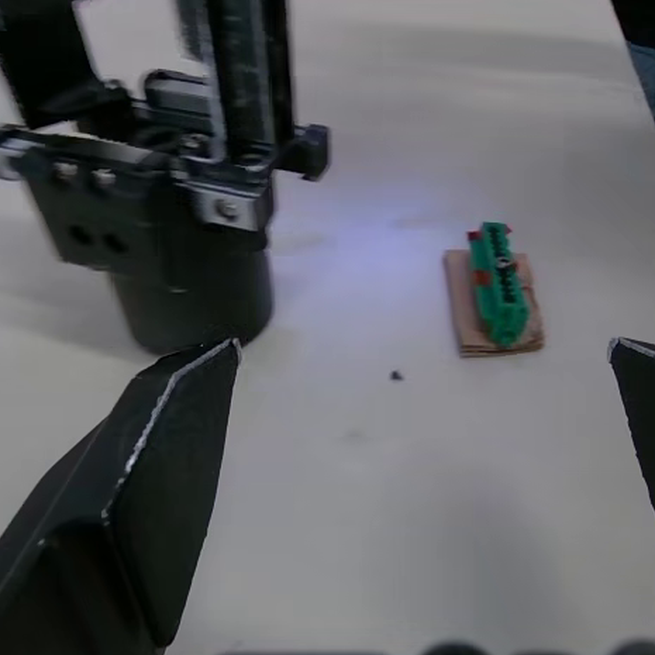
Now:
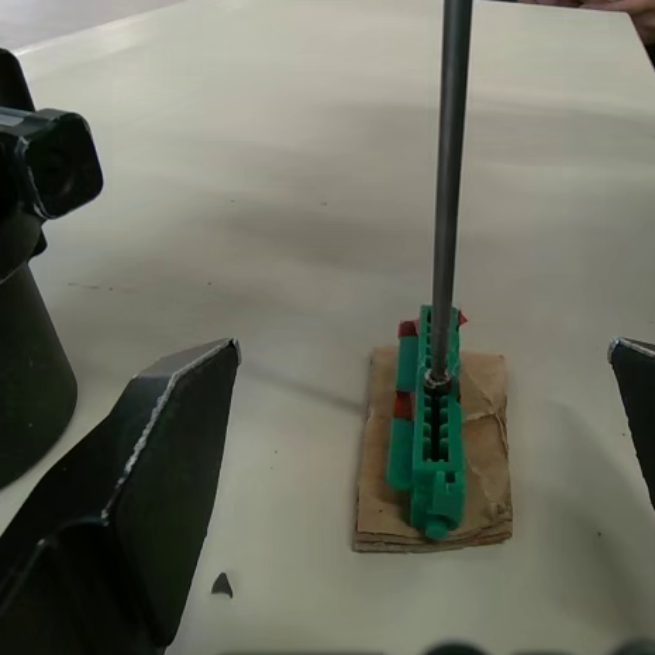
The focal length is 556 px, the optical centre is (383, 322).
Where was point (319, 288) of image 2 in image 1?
[398, 215]
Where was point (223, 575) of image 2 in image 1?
[394, 371]
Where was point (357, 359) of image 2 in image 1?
[436, 259]
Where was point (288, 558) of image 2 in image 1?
[425, 362]
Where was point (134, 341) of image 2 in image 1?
[291, 254]
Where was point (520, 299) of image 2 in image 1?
[532, 217]
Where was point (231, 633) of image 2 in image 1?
[407, 394]
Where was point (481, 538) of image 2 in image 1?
[527, 348]
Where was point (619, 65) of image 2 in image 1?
[592, 15]
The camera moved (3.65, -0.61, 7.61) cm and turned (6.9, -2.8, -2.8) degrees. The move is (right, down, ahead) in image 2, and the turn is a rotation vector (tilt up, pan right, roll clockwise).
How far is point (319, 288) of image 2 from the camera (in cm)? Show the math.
In image 1: (398, 215)
Lens distortion: small
Corrected for the turn = (398, 215) rotated by (-6.9, 2.8, 2.8) degrees = (428, 284)
Parallax in x = 428 - 319 = 109 px
Pixels from centre = 428 - 383 = 45 px
Depth = (focal length * move right - pixels from centre * move ahead) / parallax = (556 * 3.65 - 45 * 7.61) / 109 = (2029.4 - 342.45) / 109 = 1686.95 / 109 = 15.5 cm
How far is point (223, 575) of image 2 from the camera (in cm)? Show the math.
In image 1: (394, 371)
Lens distortion: small
Corrected for the turn = (394, 371) rotated by (-6.9, 2.8, 2.8) degrees = (418, 441)
Parallax in x = 418 - 223 = 195 px
Pixels from centre = 418 - 383 = 35 px
Depth = (focal length * move right - pixels from centre * move ahead) / parallax = (556 * 3.65 - 35 * 7.61) / 195 = (2029.4 - 266.35) / 195 = 1763.05 / 195 = 9.0 cm
